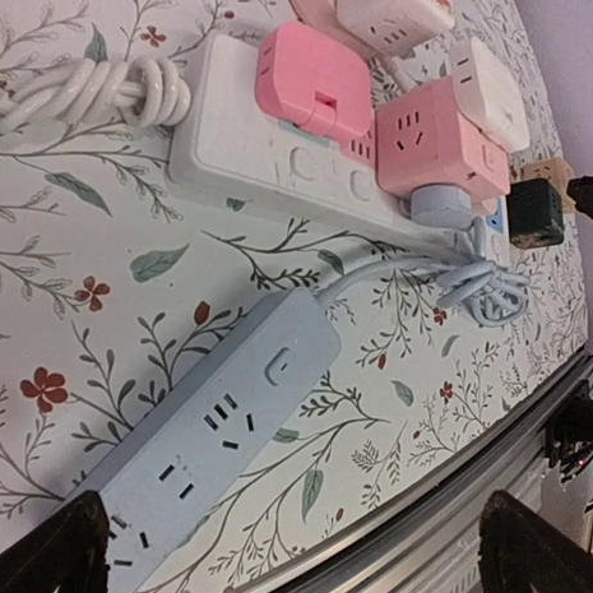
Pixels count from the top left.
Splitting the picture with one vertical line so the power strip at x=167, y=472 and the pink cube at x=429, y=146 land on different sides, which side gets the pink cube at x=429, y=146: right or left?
right

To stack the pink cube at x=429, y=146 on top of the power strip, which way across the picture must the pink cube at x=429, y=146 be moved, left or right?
left

